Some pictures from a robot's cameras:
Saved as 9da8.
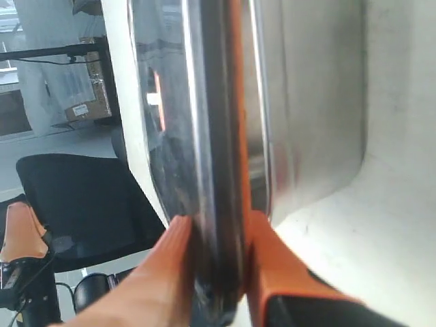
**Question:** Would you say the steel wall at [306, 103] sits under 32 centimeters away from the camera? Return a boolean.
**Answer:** True

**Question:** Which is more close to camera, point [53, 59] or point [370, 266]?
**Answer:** Point [370, 266]

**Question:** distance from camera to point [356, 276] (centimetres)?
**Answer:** Approx. 18.7 centimeters

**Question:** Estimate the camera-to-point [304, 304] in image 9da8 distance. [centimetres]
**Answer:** Approx. 6.4 centimeters

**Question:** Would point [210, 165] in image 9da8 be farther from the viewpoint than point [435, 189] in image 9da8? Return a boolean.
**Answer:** False

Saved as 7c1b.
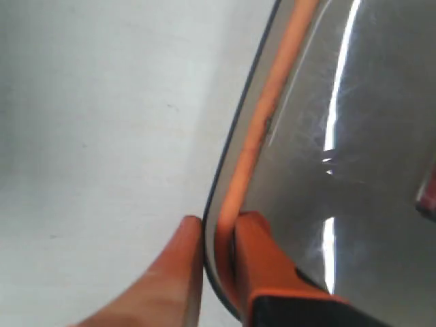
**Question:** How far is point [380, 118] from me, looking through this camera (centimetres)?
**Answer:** Approx. 16.7 centimeters

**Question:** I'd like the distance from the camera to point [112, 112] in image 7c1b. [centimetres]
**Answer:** Approx. 15.3 centimeters

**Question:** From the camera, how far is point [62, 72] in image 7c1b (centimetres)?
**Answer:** Approx. 14.7 centimeters

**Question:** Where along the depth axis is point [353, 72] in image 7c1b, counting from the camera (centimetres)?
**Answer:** Approx. 16.1 centimeters

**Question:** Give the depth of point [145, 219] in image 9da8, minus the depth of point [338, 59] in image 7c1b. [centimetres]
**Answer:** 120.2 centimeters

